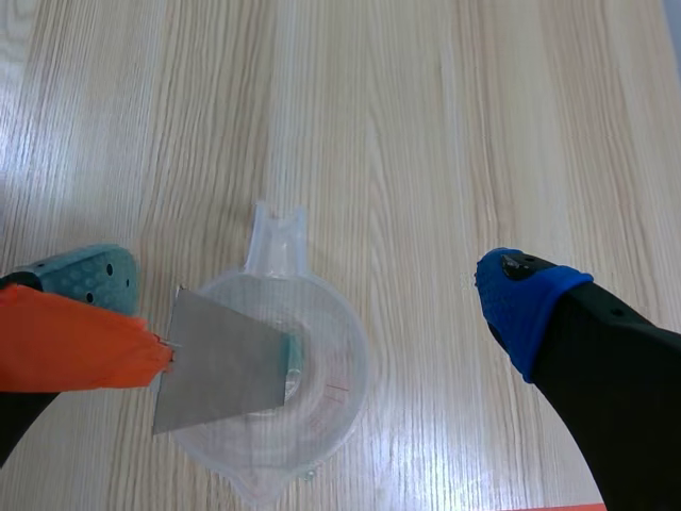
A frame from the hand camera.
(1) delta depth the spot at (592, 25) vs the spot at (142, 444) (millimetres)?
Solution: 158 mm
(2) Which sits closer to the camera, the spot at (413, 115) or the spot at (474, 451), in this frame?
Solution: The spot at (474, 451)
(3) Find the depth of the spot at (453, 77). In millimetres, please.
Solution: 357 mm
(4) What is the depth value of the spot at (6, 297) (millimetres)?
Solution: 72 mm
(5) Let me know the depth of the spot at (435, 494). In millimetres, please.
Solution: 272 mm
(6) how far between the spot at (142, 444) and the spot at (435, 494)
In millimetres, please.
Solution: 188 mm
